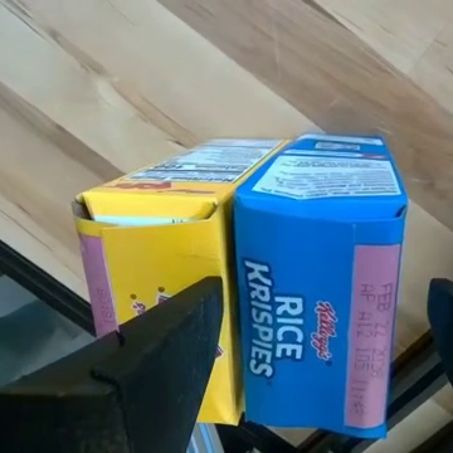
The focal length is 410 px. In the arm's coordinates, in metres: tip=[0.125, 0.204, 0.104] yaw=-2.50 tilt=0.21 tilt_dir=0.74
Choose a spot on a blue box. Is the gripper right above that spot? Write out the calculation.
Blue box: pixel (321, 201)
Where the gripper would land: (321, 296)
Offset right in the image ≈ -0.001 m
Offset up in the image ≈ 0.027 m
Image right, in the arm's axes = (cos(yaw), sin(yaw)) = (cos(-2.50), sin(-2.50)) = (-0.801, -0.598)
Image up, in the arm's axes = (-sin(yaw), cos(yaw)) = (0.598, -0.801)
Move = offset right × image right + offset up × image up = -0.001 × (-0.801, -0.598) + 0.027 × (0.598, -0.801) = (0.017, -0.021) m
Target = tip + move = (0.125, 0.204) + (0.017, -0.021) = (0.142, 0.183) m
Length of the move = √(0.017² + (-0.021)²) = 0.027 m
Lined up (within 0.02 m)? 0.027 ≥ 0.02, so no
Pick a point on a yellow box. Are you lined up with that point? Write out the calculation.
Yellow box: pixel (154, 218)
Where the gripper would land: (321, 296)
Offset right in the image ≈ -0.042 m
Offset up in the image ≈ 0.022 m
Image right, in the arm's axes = (cos(yaw), sin(yaw)) = (cos(-2.50), sin(-2.50)) = (-0.801, -0.598)
Image up, in the arm's axes = (-sin(yaw), cos(yaw)) = (0.598, -0.801)
Move = offset right × image right + offset up × image up = -0.042 × (-0.801, -0.598) + 0.022 × (0.598, -0.801) = (0.047, 0.007) m
Target = tip + move = (0.125, 0.204) + (0.047, 0.007) = (0.172, 0.211) m
Length of the move = √(0.047² + 0.007²) = 0.048 m
Lined up (within 0.02 m)? 0.048 ≥ 0.02, so no
